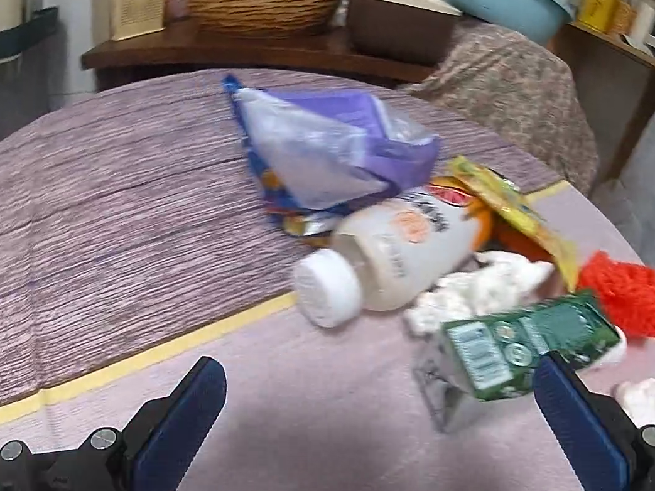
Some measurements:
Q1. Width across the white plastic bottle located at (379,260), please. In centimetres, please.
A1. It measures about 5.5 cm.

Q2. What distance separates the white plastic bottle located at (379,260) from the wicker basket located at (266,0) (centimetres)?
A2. 69.1 cm or so.

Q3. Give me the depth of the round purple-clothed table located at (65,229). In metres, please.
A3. 0.218 m, roughly.

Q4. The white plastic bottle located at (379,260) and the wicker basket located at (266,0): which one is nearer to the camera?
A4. It looks like the white plastic bottle is nearer.

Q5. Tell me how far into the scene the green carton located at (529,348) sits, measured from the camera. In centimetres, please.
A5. The camera is 17.0 cm from the green carton located at (529,348).

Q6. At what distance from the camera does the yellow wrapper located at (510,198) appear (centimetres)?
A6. Looks like 26.1 cm.

